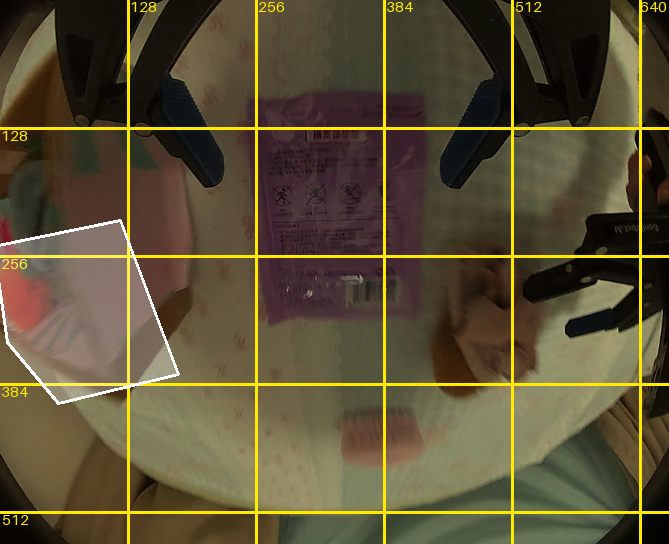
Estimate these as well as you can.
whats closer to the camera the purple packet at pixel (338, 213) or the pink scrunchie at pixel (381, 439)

The purple packet

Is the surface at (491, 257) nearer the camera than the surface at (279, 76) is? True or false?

False

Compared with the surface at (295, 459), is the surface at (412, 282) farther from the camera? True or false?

False

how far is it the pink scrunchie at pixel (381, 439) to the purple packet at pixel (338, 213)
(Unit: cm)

19.2 centimetres

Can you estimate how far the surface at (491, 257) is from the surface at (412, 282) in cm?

6.1 centimetres

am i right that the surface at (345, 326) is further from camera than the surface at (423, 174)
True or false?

True

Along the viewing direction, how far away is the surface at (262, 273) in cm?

16.3 centimetres

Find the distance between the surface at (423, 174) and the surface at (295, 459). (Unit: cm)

31.7 centimetres

